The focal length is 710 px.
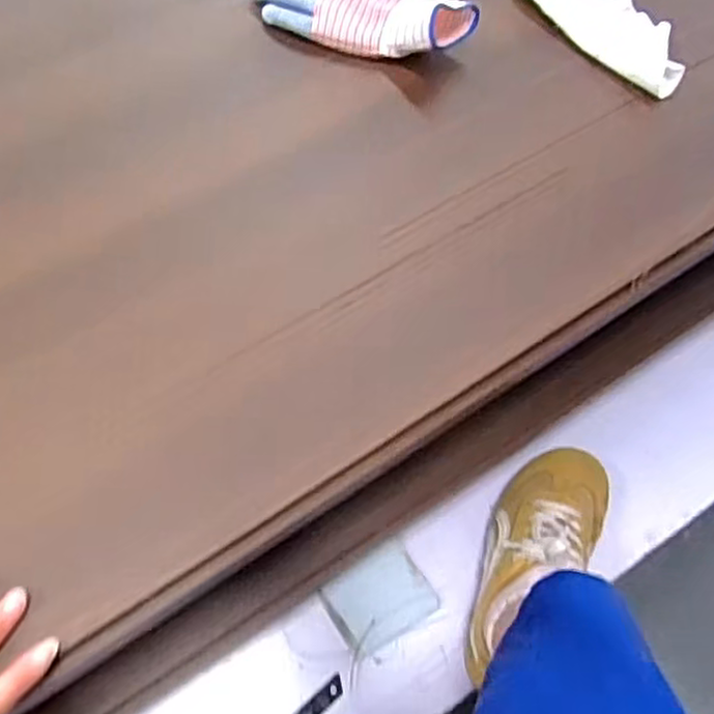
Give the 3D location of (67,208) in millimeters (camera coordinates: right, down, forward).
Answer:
(-225, -115, 542)

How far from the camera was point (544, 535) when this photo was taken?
61.1 centimetres

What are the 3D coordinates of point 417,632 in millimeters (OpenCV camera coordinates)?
(54, 250, 637)

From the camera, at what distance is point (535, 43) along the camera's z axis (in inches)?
25.15

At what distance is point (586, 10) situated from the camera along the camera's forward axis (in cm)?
65.1

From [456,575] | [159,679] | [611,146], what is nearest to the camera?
[159,679]

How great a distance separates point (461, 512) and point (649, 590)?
356 millimetres

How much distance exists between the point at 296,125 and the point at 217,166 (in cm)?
7.8

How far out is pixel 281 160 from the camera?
0.598 meters

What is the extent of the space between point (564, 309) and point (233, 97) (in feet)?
1.075

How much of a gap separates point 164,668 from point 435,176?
44.8 cm

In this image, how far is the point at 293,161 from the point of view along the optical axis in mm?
598

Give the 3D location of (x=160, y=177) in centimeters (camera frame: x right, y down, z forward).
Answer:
(-16.1, -14.6, 57.5)

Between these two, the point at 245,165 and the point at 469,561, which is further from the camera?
the point at 469,561

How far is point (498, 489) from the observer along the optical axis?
2.301ft

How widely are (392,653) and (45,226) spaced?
464mm

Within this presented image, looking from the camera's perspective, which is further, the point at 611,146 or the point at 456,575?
the point at 456,575

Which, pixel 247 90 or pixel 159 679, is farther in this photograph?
pixel 247 90

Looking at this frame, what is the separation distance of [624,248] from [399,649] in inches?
15.36

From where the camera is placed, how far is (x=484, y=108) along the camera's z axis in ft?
1.987

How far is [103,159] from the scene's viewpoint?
1.844 ft

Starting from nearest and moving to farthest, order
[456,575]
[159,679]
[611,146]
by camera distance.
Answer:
[159,679], [611,146], [456,575]

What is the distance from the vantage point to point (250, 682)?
2.012ft
